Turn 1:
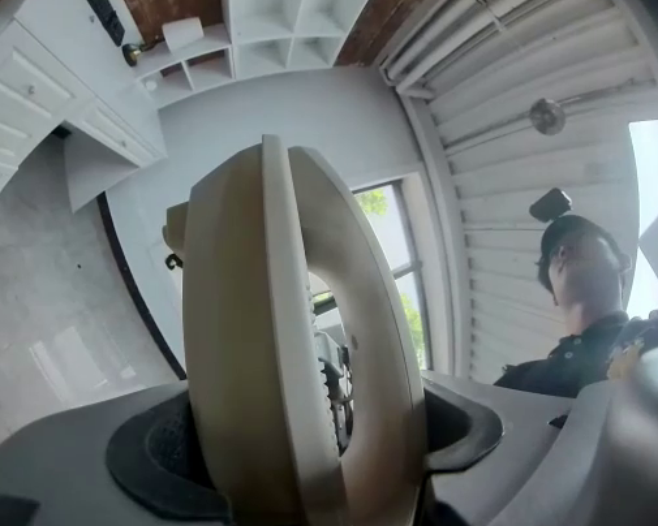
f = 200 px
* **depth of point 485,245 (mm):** 1631
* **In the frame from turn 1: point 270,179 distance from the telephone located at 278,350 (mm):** 62
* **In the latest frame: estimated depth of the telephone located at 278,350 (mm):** 52
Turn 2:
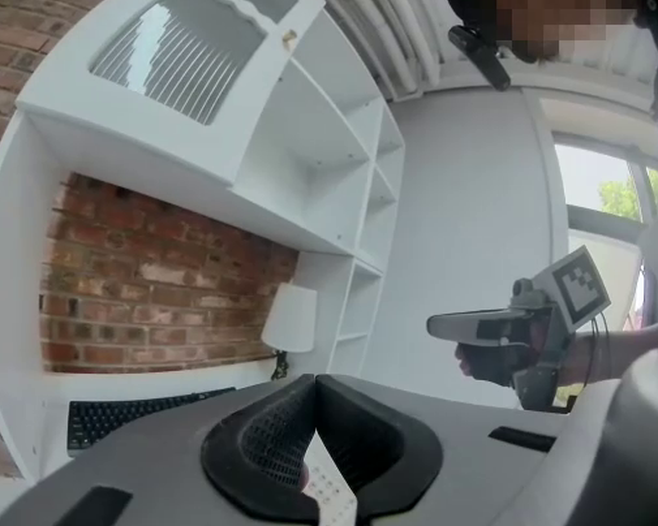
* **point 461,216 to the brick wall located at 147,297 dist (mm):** 1305
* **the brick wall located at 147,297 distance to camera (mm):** 388
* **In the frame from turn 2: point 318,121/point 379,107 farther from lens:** point 379,107
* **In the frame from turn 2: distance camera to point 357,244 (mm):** 604
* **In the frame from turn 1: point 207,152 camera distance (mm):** 1089
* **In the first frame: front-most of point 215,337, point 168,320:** point 215,337
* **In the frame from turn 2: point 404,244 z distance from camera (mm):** 1027
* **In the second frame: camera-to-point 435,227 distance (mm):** 968
